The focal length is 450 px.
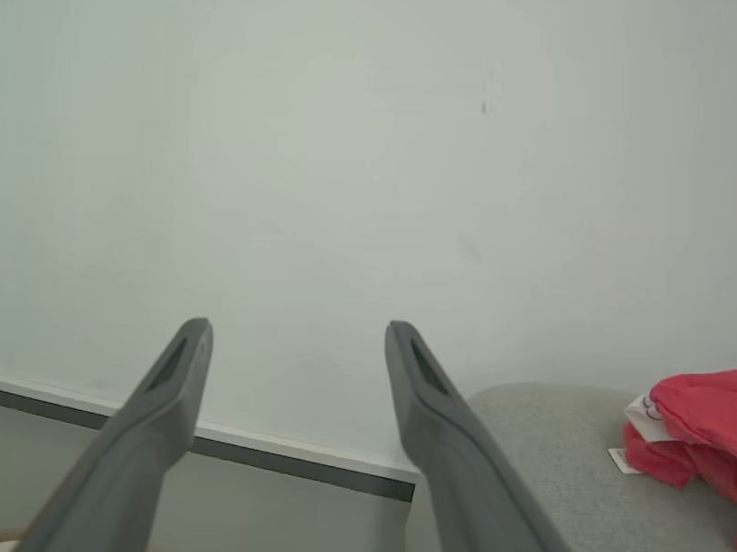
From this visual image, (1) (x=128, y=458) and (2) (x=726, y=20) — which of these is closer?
(1) (x=128, y=458)

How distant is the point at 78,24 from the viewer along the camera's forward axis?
52.2 centimetres

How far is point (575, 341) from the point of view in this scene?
606 millimetres

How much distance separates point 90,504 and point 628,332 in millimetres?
651

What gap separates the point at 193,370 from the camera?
0.09 meters

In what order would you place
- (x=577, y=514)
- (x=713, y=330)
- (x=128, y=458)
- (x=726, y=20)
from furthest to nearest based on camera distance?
1. (x=713, y=330)
2. (x=726, y=20)
3. (x=577, y=514)
4. (x=128, y=458)

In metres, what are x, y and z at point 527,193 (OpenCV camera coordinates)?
(0.182, -0.095, 0.550)

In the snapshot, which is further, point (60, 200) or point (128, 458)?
point (60, 200)

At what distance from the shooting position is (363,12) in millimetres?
502

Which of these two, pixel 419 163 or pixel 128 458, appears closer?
pixel 128 458

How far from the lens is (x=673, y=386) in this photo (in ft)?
1.10

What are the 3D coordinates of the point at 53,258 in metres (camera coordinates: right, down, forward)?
(-0.492, -0.029, 0.631)

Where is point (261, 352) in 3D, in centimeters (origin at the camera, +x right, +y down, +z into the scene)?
(-16.4, 11.7, 65.6)

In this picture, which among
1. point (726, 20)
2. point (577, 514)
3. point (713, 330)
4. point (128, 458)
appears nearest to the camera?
point (128, 458)

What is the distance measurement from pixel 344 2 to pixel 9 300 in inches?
27.19

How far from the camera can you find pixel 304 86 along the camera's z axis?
20.88 inches

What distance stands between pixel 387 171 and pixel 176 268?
330 mm

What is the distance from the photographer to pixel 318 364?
0.65 meters

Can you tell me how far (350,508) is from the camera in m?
0.69

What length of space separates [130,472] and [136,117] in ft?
1.99

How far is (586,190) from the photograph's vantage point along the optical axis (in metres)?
0.54

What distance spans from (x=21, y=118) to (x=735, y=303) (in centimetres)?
95.3

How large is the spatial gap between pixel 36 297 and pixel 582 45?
829 millimetres
